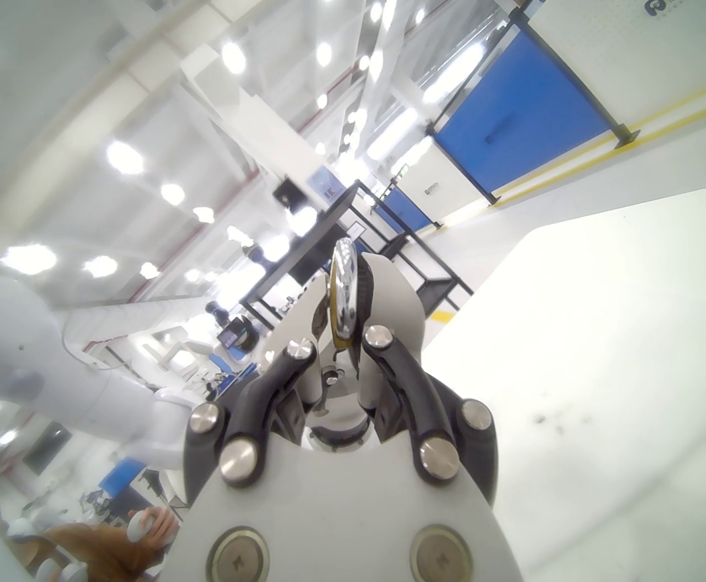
Can you tell if point (88, 264) is more than 5 m away from the camera? Answer yes or no.
No
Now determine: point (172, 70) or point (539, 172), which is farther from the camera?
Point (539, 172)
Judge whether point (550, 544) lies more than 0.1 m away from the camera. Answer yes or no.
Yes
distance from camera to point (580, 436) (metres)?
About 0.23 m
What distance separates point (539, 172) from point (94, 225) (metres)?
About 4.34 m
